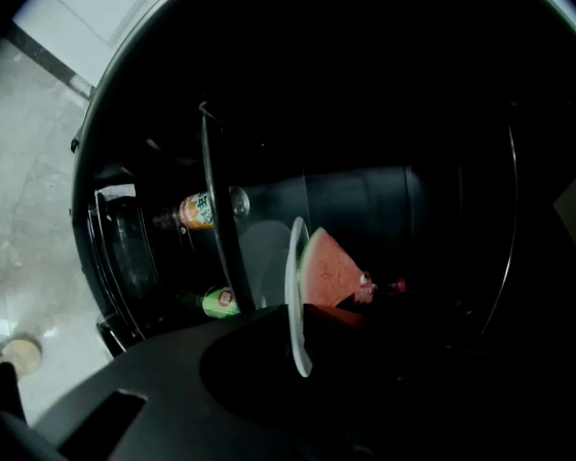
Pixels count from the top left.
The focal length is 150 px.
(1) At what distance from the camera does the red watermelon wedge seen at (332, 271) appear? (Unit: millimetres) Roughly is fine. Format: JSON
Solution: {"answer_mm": 145}
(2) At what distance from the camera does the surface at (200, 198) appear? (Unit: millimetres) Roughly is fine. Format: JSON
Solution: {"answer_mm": 221}
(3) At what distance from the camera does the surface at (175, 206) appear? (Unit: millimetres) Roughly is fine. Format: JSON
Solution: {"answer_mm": 254}
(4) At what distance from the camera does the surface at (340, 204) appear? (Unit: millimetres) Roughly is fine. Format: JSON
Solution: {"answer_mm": 275}
